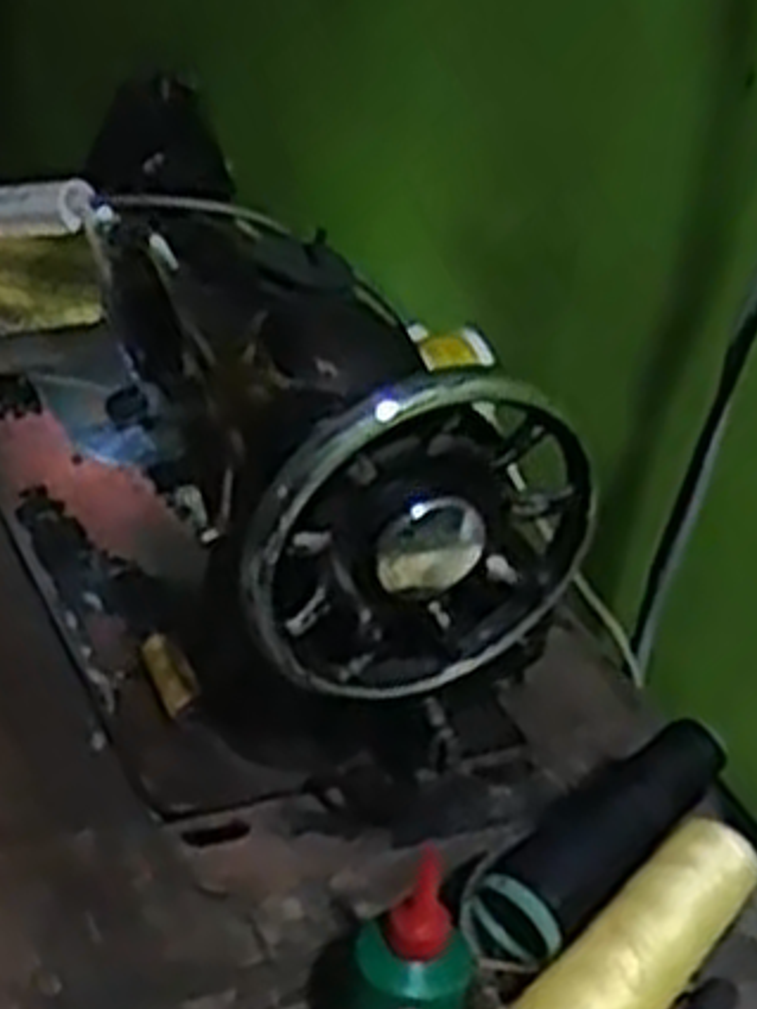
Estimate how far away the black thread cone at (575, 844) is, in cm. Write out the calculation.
Edges: (704, 726), (475, 956)
Real size ~ 12.3 cm
Size in the image = sqrt((704 - 475)**2 + (956 - 726)**2) = 325 px
Focal length ~ 1740 px
Distance from the camera = focal length * real size / size in the image = 1740 * 12.3 / 325 = 65.9 cm
